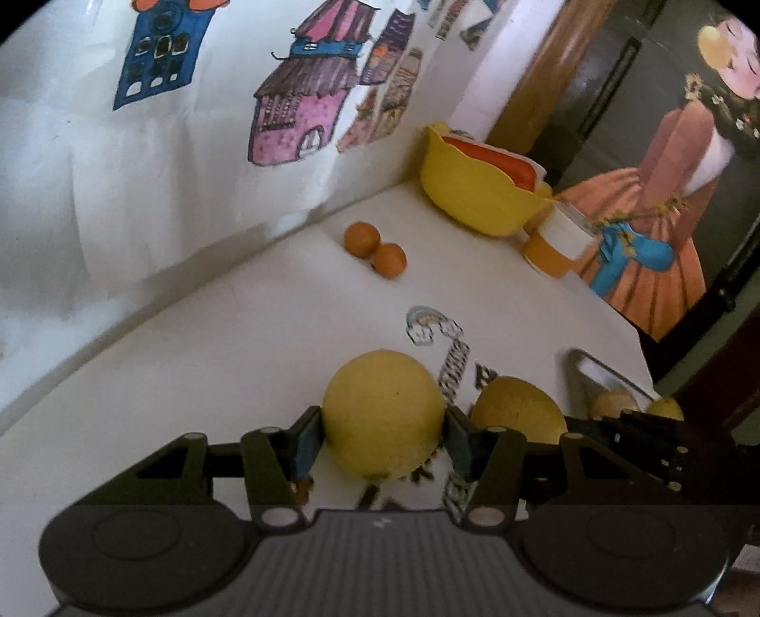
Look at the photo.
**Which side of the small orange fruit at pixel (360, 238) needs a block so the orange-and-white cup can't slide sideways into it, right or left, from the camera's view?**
Right.

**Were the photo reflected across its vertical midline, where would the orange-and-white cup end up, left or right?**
Left.

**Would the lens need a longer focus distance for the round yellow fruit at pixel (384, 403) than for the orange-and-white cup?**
No.

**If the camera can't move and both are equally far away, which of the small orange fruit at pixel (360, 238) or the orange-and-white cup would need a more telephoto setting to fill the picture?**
The small orange fruit.

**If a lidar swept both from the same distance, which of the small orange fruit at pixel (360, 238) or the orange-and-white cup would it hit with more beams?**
The orange-and-white cup.

